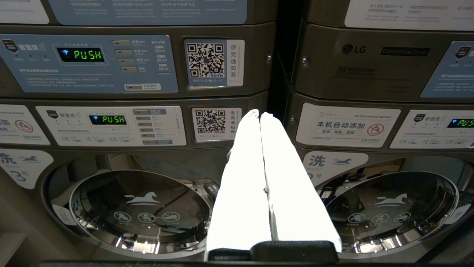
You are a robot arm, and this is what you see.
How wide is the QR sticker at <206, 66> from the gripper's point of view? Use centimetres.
approx. 6.1 centimetres
